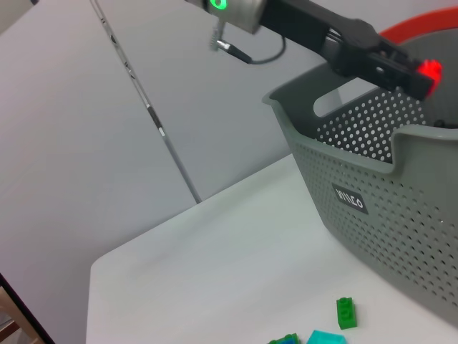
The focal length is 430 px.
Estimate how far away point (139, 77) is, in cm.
75.6
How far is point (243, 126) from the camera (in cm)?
83.0
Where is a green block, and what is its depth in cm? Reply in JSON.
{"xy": [346, 306], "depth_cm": 43.0}
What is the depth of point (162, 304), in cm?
59.0
